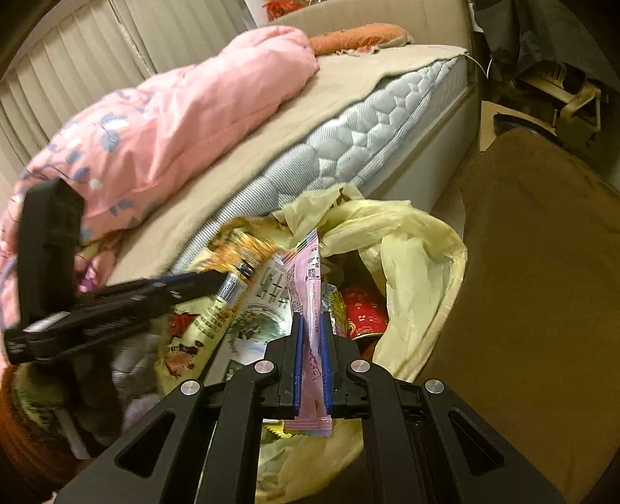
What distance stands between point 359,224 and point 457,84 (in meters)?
0.823

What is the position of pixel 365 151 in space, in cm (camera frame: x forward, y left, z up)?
(30.8, -7.8, 15.4)

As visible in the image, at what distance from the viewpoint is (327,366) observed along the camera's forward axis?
8.2 cm

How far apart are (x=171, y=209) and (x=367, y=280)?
0.817 ft

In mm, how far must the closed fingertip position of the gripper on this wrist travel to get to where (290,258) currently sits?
47

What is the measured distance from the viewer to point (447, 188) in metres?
0.793

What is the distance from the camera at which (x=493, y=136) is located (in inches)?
18.46

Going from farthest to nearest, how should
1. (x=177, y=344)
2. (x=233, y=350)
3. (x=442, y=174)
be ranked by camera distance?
1. (x=442, y=174)
2. (x=233, y=350)
3. (x=177, y=344)

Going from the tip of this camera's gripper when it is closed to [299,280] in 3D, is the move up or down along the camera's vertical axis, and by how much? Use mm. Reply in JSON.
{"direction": "up", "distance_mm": 25}

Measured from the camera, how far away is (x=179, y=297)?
13.6cm

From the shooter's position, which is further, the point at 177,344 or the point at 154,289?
the point at 177,344

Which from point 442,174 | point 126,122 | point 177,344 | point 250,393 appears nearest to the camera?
point 250,393

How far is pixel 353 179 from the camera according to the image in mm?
309

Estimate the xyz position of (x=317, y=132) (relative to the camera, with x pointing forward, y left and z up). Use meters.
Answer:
(0.283, -0.009, 0.167)

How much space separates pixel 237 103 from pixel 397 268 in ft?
1.007

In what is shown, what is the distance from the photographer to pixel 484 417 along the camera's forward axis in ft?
0.241

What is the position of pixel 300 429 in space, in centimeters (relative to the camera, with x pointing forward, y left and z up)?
(9.5, 0.5, -8.2)

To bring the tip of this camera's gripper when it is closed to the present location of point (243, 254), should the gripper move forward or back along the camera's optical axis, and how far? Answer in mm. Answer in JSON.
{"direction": "forward", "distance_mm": 43}

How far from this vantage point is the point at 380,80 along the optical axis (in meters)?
0.342

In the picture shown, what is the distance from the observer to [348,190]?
183mm

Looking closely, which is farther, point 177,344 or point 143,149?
point 143,149

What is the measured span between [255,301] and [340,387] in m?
0.124

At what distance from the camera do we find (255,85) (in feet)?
0.928

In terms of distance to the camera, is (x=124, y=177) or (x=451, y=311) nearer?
(x=451, y=311)

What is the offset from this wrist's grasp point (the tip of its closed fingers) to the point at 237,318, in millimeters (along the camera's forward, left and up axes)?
(49, 58, -9)

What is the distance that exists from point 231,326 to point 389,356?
4.72 inches

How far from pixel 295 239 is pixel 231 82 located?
0.266m
